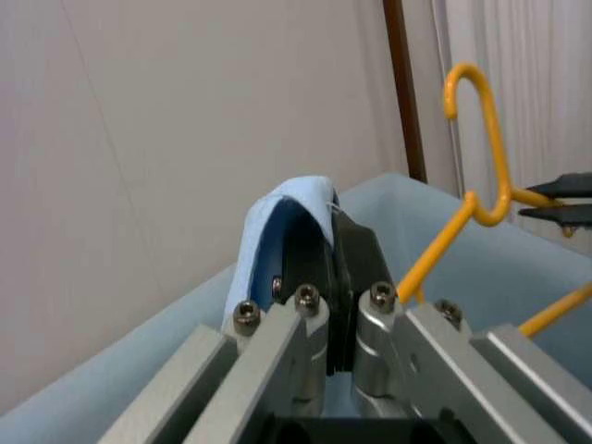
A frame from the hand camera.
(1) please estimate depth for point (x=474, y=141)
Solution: The depth is 109.3cm.
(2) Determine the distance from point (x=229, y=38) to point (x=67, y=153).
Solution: approx 36.8cm
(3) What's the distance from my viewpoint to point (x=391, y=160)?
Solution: 97.2cm from the camera.
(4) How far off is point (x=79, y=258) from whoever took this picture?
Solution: Estimated at 55.9cm.
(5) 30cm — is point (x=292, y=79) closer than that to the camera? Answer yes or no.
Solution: no
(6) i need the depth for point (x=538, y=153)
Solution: 96.4cm from the camera.
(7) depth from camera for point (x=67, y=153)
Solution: Looks like 53.4cm.
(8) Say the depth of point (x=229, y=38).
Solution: That's 67.6cm.
